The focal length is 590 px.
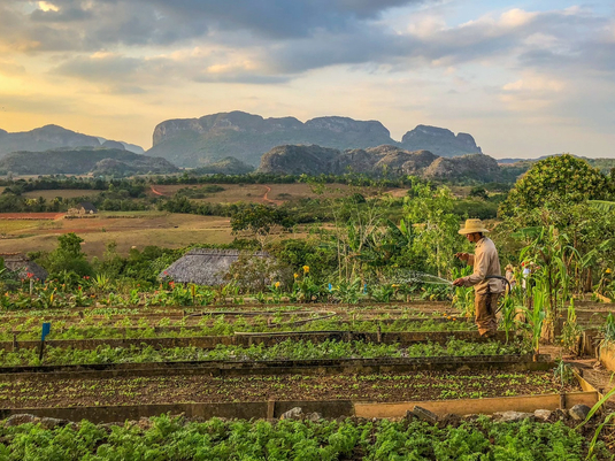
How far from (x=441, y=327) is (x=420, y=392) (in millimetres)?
2343

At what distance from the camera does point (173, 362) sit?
604 cm

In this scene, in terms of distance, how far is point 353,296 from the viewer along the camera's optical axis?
10540 millimetres

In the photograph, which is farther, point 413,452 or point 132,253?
point 132,253

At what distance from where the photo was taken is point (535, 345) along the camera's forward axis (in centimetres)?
577

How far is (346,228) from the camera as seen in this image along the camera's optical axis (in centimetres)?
1388

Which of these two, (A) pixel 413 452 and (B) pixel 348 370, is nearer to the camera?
(A) pixel 413 452

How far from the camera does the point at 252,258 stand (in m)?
15.3

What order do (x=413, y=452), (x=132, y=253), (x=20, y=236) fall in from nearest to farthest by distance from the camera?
1. (x=413, y=452)
2. (x=132, y=253)
3. (x=20, y=236)

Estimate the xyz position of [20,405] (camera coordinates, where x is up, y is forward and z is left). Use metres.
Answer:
(-1.54, 5.32, 2.52)

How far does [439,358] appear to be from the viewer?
5.91 metres

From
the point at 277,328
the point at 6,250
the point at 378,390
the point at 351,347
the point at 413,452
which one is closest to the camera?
the point at 413,452

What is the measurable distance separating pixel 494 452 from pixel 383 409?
3.87 feet

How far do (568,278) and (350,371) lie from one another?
9.22 ft

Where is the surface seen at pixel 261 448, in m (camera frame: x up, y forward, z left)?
(-1.37, 3.71, 0.29)

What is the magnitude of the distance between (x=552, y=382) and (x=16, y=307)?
32.6 feet

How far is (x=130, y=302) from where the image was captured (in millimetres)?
11353

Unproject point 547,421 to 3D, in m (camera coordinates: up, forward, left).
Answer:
(-1.39, 4.19, -1.74)

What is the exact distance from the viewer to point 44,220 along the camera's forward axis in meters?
51.5

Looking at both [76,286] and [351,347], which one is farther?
[76,286]

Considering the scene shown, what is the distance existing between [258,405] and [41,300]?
8396 millimetres

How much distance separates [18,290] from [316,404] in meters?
10.3

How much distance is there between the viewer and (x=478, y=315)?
6.93m
